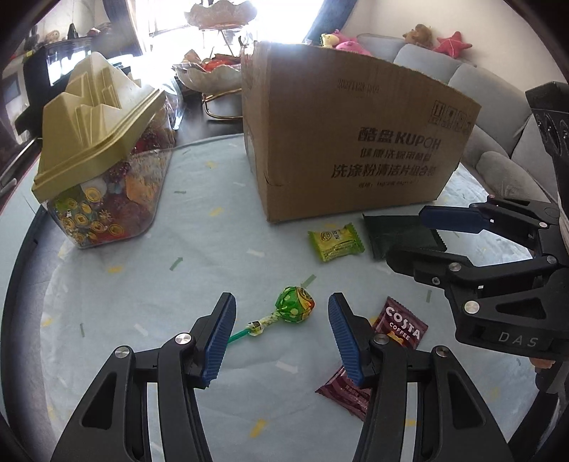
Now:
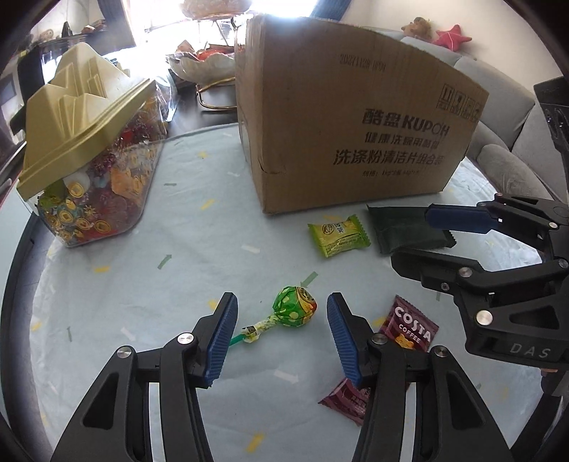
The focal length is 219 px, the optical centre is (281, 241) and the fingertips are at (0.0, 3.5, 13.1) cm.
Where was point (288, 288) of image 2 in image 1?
[289, 288]
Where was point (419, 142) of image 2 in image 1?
[411, 155]
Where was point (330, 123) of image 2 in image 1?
[329, 142]
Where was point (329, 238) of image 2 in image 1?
[327, 244]
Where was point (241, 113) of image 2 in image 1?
[247, 128]
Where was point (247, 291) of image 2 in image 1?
[251, 291]
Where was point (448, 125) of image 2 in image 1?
[440, 138]
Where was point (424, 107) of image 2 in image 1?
[416, 123]
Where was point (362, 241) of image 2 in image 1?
[357, 247]
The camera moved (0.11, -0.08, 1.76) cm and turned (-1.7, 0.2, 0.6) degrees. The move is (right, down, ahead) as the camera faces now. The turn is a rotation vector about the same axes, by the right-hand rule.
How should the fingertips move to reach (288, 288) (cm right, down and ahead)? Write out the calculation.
In image 1: (289, 288)
Lens distortion: small
Without the rotation = (289, 288) rotated by (1.7, -0.2, -0.6) degrees = (289, 281)
Disparity in y = 281 - 288 = -7 px, too small to triangulate
Estimated depth ≈ 12.6 cm
Right of the camera = (x - centre x) × depth / focal length = (288 - 281) × 12.6 / 219 = 0.4 cm
Down from the camera = (y - centre y) × depth / focal length = (288 - 241) × 12.6 / 219 = 2.7 cm
From the fingertips = (right, down, depth) - fingertips = (0.4, 2.7, 12.6) - (0.0, 3.5, 13.1) = (0.4, -0.8, -0.5) cm
Would the fingertips close on that exact spot? yes
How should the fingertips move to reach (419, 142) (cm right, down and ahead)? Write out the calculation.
In image 1: (411, 155)
Lens distortion: too large to triangulate
Estimated depth ≈ 14.6 cm
Right of the camera ≈ 11.8 cm
Down from the camera ≈ -8.5 cm
From the fingertips = (right, down, depth) - fingertips = (11.8, -8.5, 14.6) - (0.0, 3.5, 13.1) = (11.8, -12.0, 1.5) cm
Would the fingertips close on that exact spot? no
